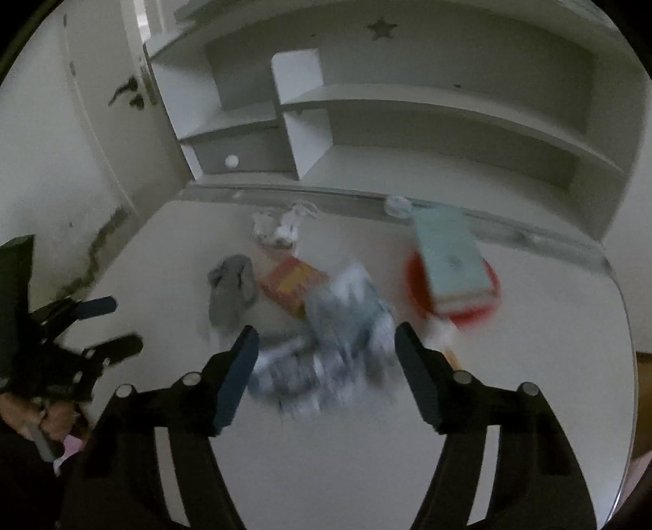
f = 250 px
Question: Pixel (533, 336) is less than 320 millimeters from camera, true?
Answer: yes

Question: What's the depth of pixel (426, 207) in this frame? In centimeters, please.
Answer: 28.6 centimeters

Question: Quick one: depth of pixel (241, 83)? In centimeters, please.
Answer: 38.8 centimeters

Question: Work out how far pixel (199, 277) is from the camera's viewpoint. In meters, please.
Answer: 0.261 meters

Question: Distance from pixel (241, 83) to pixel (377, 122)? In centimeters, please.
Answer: 28.9 centimeters

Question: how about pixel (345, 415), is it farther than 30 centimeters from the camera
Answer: no

